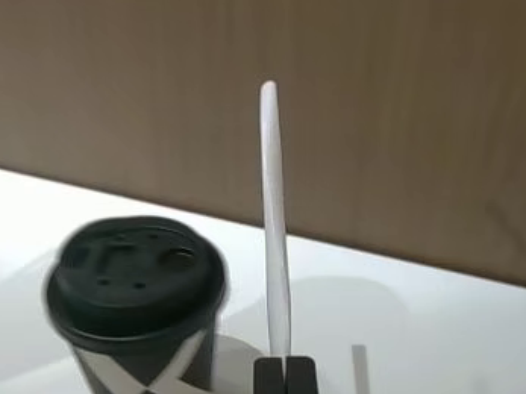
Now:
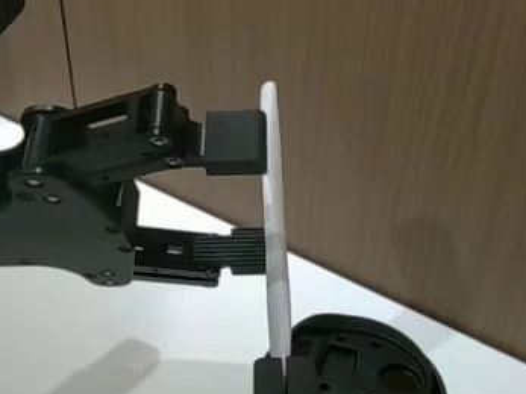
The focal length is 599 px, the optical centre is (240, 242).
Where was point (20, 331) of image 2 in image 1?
out of view
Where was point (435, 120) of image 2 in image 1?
[194, 27]
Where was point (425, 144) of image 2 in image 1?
[191, 54]
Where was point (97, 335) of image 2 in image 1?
out of view
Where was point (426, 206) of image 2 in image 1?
[208, 116]
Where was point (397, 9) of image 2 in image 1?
out of view
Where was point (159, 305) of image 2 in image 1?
out of view
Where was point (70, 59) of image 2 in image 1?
out of view
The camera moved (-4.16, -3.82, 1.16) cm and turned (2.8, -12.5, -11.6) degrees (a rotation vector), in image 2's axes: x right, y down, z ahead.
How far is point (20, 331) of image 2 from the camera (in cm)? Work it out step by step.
Match in image 1: out of view, so can't triangulate
Depth ≈ 43.1 cm
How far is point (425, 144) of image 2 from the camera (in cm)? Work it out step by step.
Match in image 1: (191, 54)
Lens distortion: small
With the camera's turn undone = (191, 54) rotated by (-2.8, 12.5, 11.6) degrees = (357, 91)
Shift in x = 357 − 425 = -68 px
Pixels from centre = 357 − 240 = 117 px
Depth = (focal length × move right − pixels from centre × move ahead) / shift = (599 × (-4.16) − 117 × 1.16) / (-68) = (-2491.84 − 135.72) / (-68) = -2627.56 / (-68) = 38.6 cm
